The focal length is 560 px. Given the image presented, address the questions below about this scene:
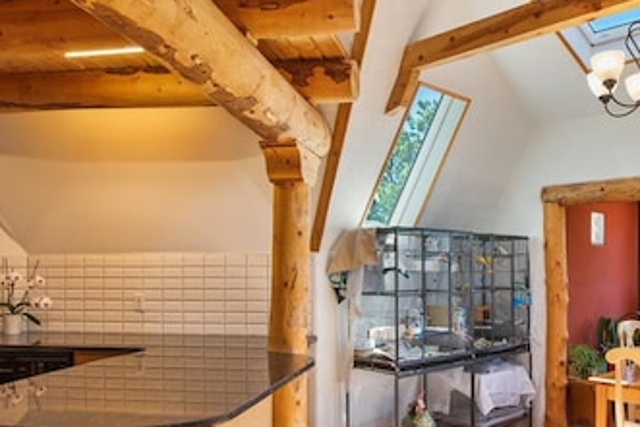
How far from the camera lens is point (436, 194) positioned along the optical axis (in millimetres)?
4536

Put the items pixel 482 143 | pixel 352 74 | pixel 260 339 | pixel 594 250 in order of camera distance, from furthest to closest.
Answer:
1. pixel 594 250
2. pixel 482 143
3. pixel 260 339
4. pixel 352 74

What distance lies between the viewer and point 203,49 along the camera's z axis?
6.45 feet

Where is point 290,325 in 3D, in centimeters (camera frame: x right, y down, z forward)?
(-15, 64, 315)

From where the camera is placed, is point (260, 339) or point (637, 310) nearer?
point (260, 339)

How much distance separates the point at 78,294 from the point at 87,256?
29cm

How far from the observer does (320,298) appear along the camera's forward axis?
380 cm

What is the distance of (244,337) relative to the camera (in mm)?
3790

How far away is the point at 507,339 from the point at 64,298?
3.38m

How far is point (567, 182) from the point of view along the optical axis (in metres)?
4.35

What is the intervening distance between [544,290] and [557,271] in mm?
196

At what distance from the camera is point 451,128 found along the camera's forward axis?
168 inches

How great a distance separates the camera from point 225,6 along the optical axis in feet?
7.16

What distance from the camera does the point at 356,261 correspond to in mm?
3699

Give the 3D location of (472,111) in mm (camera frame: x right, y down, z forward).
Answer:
(1154, -752, 4218)

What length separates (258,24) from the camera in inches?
86.9

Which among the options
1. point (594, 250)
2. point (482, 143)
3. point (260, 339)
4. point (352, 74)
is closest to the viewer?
point (352, 74)

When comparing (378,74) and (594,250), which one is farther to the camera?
(594,250)

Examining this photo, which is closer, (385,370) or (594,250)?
(385,370)

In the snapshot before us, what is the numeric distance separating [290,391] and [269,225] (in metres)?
1.22

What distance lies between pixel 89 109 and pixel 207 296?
4.49 feet

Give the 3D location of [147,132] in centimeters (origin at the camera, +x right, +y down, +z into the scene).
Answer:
(-103, -48, 369)

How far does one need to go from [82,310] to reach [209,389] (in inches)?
95.6
